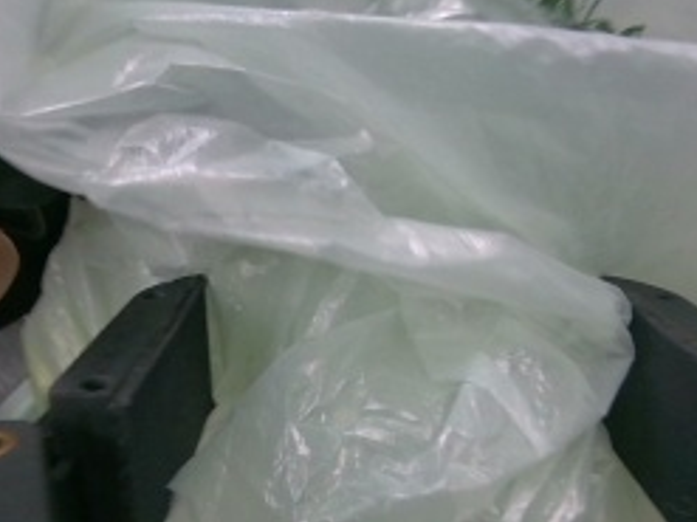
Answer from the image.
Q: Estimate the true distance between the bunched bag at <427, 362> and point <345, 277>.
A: ~0.6 inches
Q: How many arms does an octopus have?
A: An octopus has eight arms.
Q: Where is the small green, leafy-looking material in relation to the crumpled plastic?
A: It is just beyond the upper edge of the plastic, towards the top right.
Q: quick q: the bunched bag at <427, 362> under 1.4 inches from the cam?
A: No
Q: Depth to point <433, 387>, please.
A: ~3.3 inches
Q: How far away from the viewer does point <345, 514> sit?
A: ~3.3 inches
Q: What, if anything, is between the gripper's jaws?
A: A crumpled, translucent pale plastic sheet or bag is between the jaws.
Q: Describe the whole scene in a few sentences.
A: A shiny, see-through pale green-white plastic sheet or bag fills most of the view, with many folds and creases. Black gripper jaws stand at the lower left and right. A bit of green, leafy-looking material shows at the top right, and something dark with a tan rounded patch is at the left edge.
